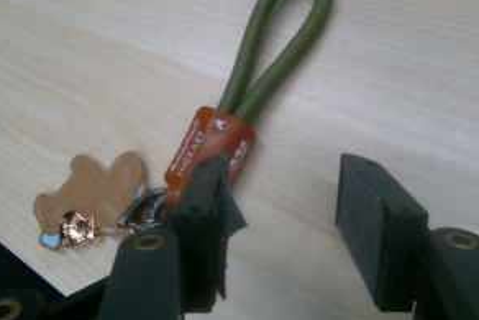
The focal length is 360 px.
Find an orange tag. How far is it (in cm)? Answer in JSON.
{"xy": [220, 135], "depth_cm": 12.6}
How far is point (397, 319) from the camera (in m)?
0.112
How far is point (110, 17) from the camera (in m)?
0.176
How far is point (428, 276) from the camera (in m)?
0.066
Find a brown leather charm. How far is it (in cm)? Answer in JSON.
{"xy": [84, 209], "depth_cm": 15.2}
